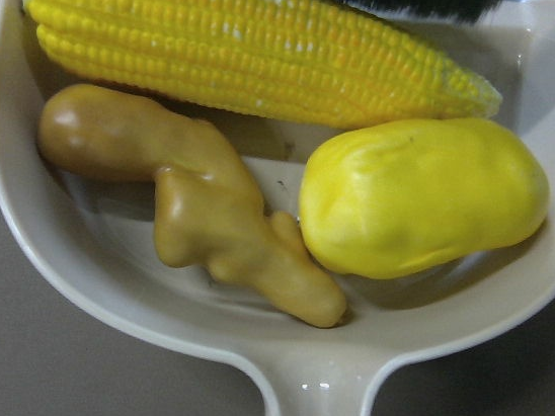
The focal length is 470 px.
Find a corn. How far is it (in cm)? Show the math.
Location: (291, 59)
Opposite edges: (35, 22), (491, 85)
Apparent size = √((491 - 35)² + (85 - 22)²) = 460 px
True size ≈ 17.0 cm
Depth = focal length · true size / apparent size = 470 · 17.0 / 460 = 17.4 cm
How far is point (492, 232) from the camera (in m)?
0.167
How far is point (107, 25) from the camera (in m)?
0.158
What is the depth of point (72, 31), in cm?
15.8
